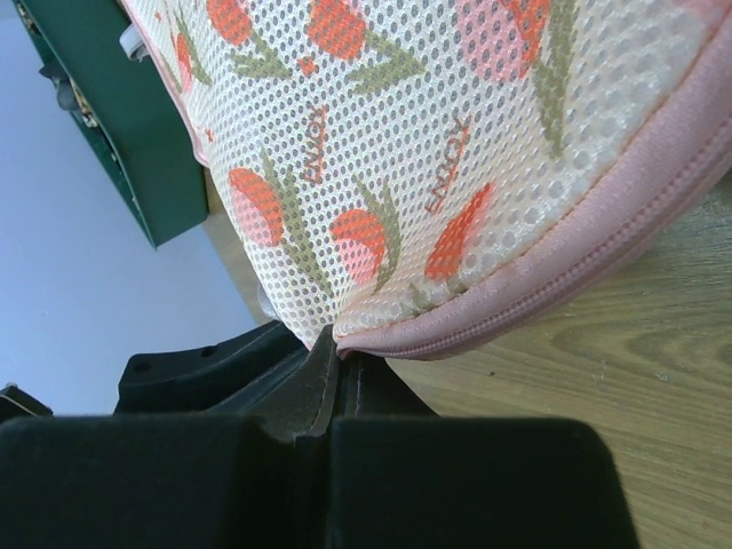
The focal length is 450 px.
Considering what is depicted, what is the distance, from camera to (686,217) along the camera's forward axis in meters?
0.13

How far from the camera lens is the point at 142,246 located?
704 millimetres

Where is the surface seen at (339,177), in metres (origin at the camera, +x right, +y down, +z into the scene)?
(-0.009, -0.029, 0.132)

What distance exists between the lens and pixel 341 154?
130 millimetres

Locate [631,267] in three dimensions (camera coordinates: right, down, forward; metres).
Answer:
(0.087, -0.003, 0.147)

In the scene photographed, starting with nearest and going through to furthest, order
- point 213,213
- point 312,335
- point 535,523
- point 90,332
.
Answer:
1. point 535,523
2. point 312,335
3. point 213,213
4. point 90,332

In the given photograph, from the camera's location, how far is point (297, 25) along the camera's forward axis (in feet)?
0.41

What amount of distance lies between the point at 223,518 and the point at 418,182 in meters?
0.10

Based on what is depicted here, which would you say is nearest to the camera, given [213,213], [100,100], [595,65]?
[595,65]

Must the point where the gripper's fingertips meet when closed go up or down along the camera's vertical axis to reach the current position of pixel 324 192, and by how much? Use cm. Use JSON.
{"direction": "up", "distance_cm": 4.5}

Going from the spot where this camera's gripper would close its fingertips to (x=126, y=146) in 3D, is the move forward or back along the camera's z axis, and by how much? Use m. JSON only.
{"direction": "forward", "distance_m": 0.267}

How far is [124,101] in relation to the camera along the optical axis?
1.389ft

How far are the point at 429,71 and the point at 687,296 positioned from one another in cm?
10.4

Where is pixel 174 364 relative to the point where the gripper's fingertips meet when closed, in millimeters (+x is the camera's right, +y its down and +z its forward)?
(-85, 21, 61)

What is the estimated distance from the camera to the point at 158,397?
0.672 ft

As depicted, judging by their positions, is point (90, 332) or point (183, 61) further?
point (90, 332)

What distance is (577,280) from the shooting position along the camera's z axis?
0.08 meters

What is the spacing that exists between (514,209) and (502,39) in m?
0.04

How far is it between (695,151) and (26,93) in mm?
832

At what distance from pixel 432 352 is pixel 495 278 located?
0.075ft

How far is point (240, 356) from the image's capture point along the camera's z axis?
0.644 ft

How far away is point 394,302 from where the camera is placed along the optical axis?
0.10 m

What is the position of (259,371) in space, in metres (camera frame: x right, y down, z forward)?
(-0.049, 0.042, 0.201)

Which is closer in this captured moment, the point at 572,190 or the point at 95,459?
the point at 95,459

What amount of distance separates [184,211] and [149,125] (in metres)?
0.15

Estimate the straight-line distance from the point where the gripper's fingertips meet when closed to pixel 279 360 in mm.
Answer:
61

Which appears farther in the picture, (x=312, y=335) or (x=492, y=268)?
(x=312, y=335)
